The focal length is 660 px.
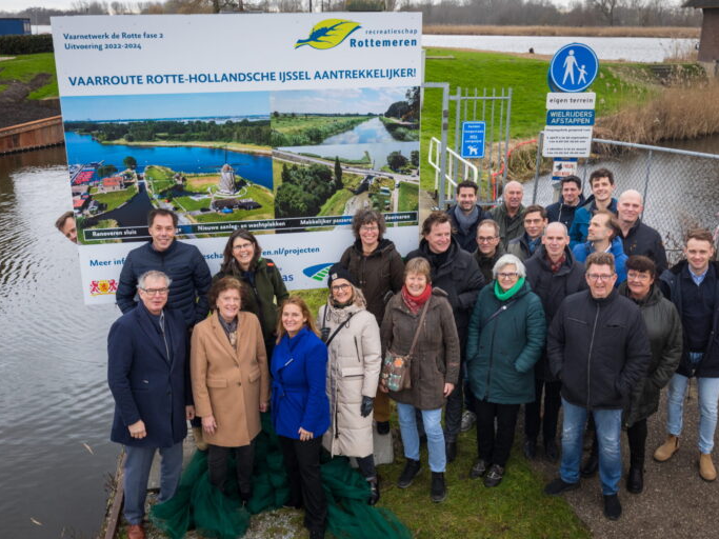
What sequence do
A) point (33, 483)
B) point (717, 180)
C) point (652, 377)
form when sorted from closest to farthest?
point (652, 377) < point (33, 483) < point (717, 180)

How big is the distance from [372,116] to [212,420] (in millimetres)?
3285

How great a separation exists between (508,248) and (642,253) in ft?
3.80

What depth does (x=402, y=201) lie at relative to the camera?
6706 mm

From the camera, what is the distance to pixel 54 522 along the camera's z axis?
6.34 metres

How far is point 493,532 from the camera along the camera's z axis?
4885mm

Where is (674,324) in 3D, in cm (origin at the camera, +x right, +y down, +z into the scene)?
(225, 40, 475)

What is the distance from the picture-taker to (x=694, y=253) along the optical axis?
5.04 meters

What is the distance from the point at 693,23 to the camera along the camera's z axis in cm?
7685

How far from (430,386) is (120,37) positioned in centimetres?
395

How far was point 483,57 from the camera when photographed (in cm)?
4327

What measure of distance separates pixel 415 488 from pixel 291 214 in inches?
110

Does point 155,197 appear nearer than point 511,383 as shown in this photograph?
No

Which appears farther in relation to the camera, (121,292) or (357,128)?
(357,128)

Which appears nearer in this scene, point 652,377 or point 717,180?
point 652,377

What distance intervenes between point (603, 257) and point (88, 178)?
14.6ft

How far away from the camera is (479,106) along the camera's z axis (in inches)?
1083

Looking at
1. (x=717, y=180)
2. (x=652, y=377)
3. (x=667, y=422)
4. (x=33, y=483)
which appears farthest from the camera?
(x=717, y=180)

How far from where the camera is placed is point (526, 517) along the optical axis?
5.01 meters

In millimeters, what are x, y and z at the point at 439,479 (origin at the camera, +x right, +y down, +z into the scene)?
(636, 1670, 5244)

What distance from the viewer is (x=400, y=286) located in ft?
18.8

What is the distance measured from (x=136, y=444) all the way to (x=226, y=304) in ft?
3.92

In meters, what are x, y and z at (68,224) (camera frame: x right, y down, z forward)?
(-2.69, -0.41, 6.06)
